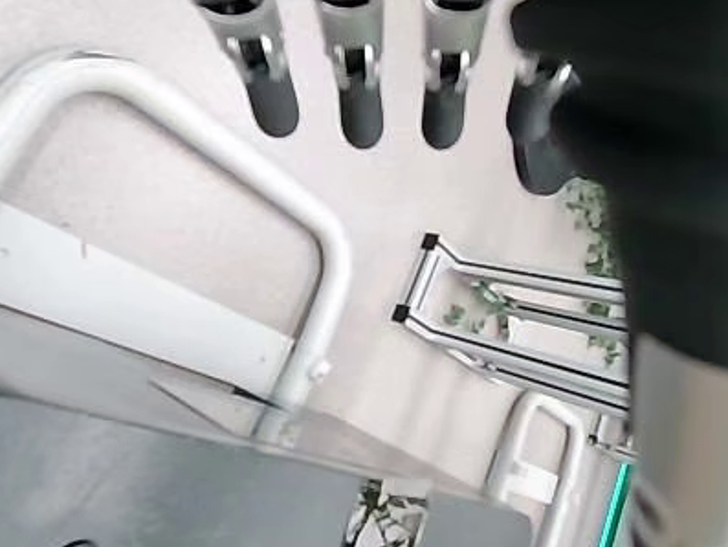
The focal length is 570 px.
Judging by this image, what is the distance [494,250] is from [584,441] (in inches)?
22.87

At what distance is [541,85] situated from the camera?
0.148 m

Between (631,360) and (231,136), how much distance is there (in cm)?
58.3

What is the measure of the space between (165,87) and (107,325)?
0.225 m

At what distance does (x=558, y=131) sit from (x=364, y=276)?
2.482 feet

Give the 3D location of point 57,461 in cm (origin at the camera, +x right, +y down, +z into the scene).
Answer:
(-11.6, 7.2, 23.0)

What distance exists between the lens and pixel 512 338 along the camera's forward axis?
1.093m

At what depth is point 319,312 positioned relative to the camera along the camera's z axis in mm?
729

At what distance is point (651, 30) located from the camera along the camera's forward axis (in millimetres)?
51

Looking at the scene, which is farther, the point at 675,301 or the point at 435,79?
the point at 435,79

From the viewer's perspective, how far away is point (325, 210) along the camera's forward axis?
2.345 feet

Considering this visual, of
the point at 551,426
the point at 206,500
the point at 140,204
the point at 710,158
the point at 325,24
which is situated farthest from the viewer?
the point at 551,426

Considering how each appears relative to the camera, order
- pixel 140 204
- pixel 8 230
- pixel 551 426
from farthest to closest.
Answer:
pixel 551 426 > pixel 140 204 > pixel 8 230

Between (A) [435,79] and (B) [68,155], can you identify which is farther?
(B) [68,155]

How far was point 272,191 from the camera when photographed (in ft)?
2.153

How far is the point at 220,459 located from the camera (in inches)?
11.32

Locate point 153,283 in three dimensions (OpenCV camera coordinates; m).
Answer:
(-0.203, 0.011, 0.586)

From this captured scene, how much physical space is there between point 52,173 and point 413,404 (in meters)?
0.603

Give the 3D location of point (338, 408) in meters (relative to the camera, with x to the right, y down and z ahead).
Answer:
(-0.035, 0.190, 0.804)

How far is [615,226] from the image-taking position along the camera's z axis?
65 mm

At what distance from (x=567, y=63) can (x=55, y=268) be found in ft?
1.776

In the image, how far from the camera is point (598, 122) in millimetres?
61

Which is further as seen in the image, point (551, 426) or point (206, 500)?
point (551, 426)
